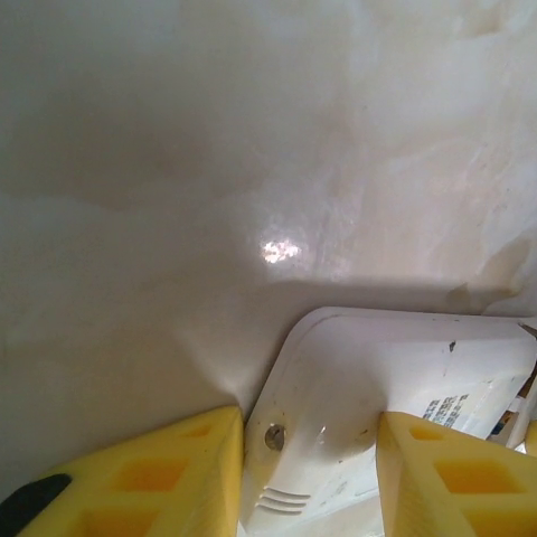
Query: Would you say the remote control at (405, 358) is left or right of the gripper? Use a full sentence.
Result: Relative to the end effector, the remote control at (405, 358) falls on the right.
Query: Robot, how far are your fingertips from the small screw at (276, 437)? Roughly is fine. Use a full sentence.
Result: From the end effector fingertips to the small screw at (276, 437) it is 11mm.
